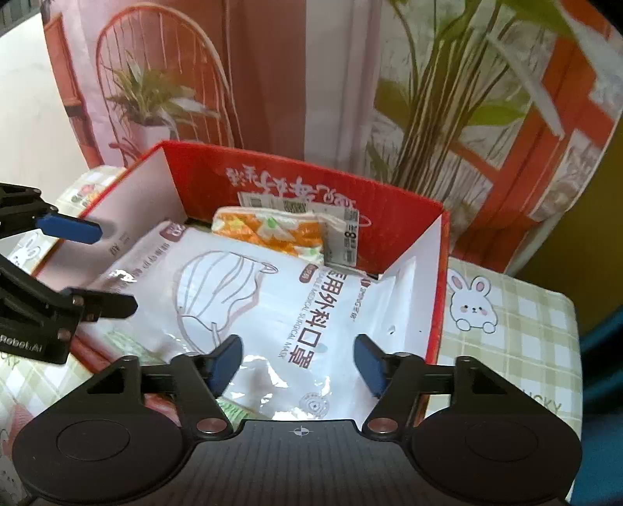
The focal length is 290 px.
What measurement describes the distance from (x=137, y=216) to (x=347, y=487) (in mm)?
323

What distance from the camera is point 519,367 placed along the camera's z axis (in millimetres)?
262

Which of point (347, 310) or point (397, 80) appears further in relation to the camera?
point (397, 80)

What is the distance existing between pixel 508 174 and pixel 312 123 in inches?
11.34

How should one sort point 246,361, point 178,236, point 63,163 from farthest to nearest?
point 63,163 → point 178,236 → point 246,361

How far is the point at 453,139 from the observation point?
0.315 meters

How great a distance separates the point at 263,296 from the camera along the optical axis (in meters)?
0.235

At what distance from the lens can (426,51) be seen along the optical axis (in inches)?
9.42

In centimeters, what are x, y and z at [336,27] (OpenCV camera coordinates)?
(4.6, -29.0, 25.3)

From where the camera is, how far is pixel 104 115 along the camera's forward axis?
0.538 m

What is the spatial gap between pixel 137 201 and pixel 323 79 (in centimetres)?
27.8

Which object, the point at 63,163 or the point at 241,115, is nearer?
the point at 241,115

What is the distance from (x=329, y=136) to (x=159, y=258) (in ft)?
0.967

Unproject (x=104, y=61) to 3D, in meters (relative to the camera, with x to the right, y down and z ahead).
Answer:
(-0.415, -0.451, 0.393)

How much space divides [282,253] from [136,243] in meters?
0.169

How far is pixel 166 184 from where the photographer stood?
12.41 inches

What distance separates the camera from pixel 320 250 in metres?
0.281

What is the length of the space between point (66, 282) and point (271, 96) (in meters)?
0.354

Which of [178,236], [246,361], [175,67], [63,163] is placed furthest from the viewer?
[63,163]

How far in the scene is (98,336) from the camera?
210 millimetres

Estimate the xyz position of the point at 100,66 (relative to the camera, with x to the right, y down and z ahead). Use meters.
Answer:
(-0.440, -0.456, 0.410)

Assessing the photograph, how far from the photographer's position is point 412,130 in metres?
0.337

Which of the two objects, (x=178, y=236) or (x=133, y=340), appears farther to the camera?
(x=178, y=236)
